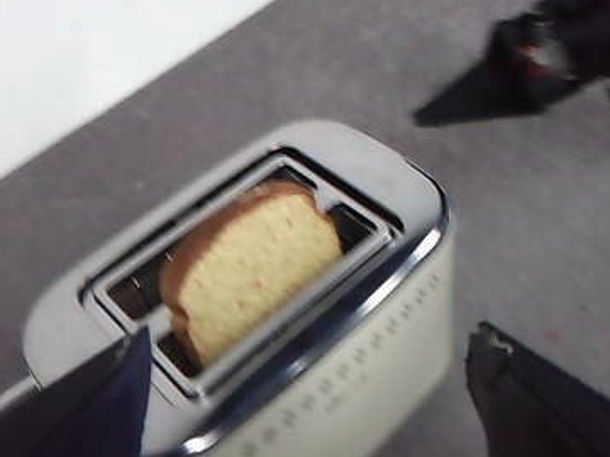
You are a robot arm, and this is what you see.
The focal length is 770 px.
The z-distance from the camera to the spot at x=327, y=330 is 41.1 centimeters.
The spot at x=12, y=197 is at a depth of 79.2 centimeters.
Looking through the camera, the spot at x=475, y=29 is about 86.3 centimeters away.
The distance from the camera to the spot at x=587, y=273 is 62.8 centimeters.
The camera sees the spot at x=366, y=166 at a depth of 48.7 centimeters.
Of the spot at x=471, y=256 and the spot at x=400, y=396, the one sitting further away is the spot at x=471, y=256.
The distance from the spot at x=366, y=166 to the spot at x=12, y=197 is 45.5 centimeters.
